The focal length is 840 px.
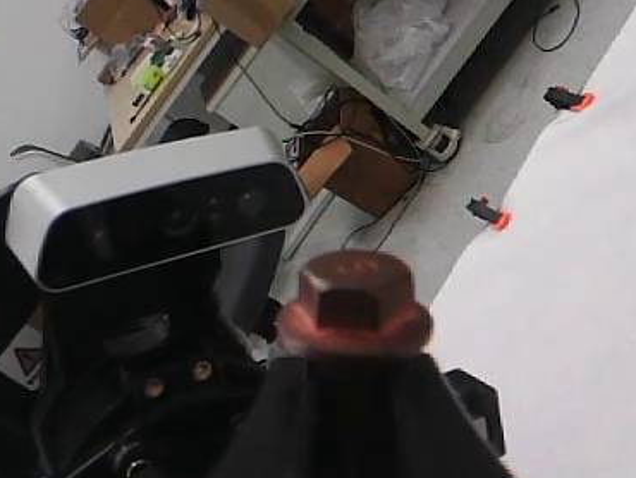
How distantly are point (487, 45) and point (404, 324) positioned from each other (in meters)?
2.519

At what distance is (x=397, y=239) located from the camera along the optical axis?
2346 millimetres

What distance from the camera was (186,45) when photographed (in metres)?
2.479

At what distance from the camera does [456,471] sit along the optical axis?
0.089 m

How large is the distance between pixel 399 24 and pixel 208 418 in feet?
7.979

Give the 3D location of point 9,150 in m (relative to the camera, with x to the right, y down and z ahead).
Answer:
(-1.258, -0.365, 3.509)

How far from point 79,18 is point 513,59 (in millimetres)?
1703

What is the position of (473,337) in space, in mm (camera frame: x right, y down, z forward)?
(121, 76, 665)

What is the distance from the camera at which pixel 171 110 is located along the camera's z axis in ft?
9.171

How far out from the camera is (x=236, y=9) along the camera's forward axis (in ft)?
6.676

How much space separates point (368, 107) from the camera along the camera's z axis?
2.460m

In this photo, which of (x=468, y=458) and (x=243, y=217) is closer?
(x=468, y=458)

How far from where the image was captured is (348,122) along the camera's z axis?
7.987 feet

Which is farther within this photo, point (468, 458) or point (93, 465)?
point (93, 465)

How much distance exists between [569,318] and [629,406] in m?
0.091

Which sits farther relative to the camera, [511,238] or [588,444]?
[511,238]

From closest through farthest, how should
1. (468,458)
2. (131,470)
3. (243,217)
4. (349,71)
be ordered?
1. (468,458)
2. (131,470)
3. (243,217)
4. (349,71)

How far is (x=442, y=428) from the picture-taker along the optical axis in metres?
0.097

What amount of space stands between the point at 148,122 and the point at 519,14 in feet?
3.725

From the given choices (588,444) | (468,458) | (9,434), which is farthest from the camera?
(588,444)

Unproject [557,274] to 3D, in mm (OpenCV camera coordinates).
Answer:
(175, 26, 622)

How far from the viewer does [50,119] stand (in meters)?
3.508

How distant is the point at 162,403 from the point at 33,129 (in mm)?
3551
